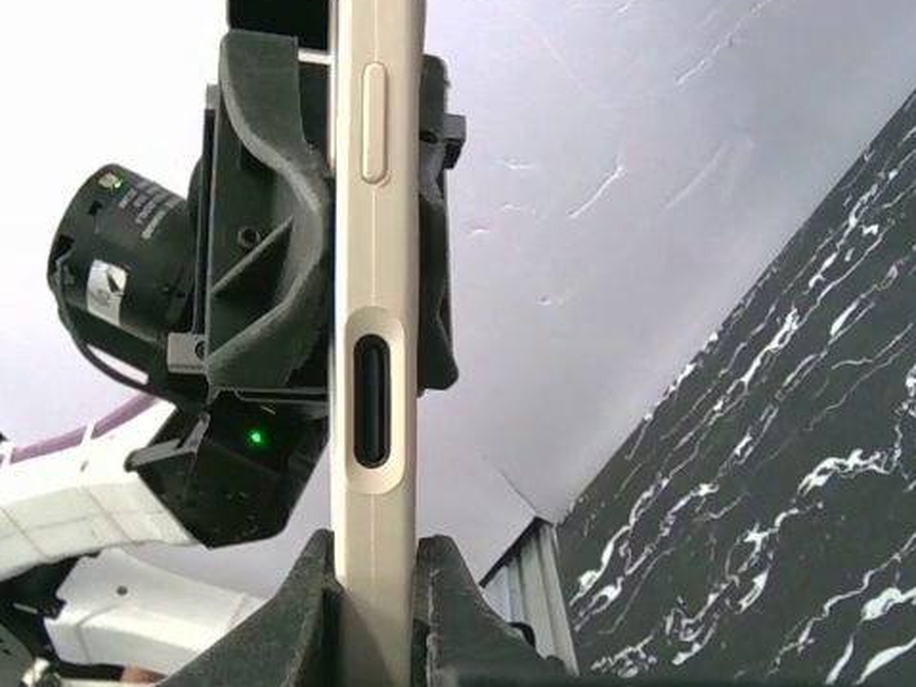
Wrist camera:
Measured from the fingertips, the phone at column 370, row 188 is 2.6 in away.
